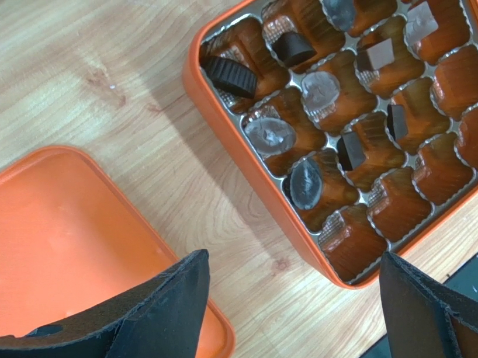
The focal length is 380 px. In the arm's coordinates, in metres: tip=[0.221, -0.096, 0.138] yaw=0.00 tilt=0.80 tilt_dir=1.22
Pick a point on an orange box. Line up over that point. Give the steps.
Orange box: at (385, 200)
Spot straight below the gripper: (235, 215)
Gap right in the image ≈ 0.115 m
Gap up in the image ≈ 0.010 m
Image right, in the arm's axes = (cos(yaw), sin(yaw)) = (cos(0.00), sin(0.00)) = (1.000, 0.000)
Image up, in the arm's axes = (-sin(yaw), cos(yaw)) = (0.000, 1.000)
Move = gap right * image right + gap up * image up = 0.115 * (1.000, 0.000) + 0.010 * (0.000, 1.000) = (0.115, 0.010) m
Target = tip + move = (0.221, -0.096) + (0.115, 0.010) = (0.336, -0.086) m
Length of the move = sqrt(0.115^2 + 0.010^2) = 0.115 m
Lined up before moving (within 0.02 m)? 0.115 >= 0.02, so no
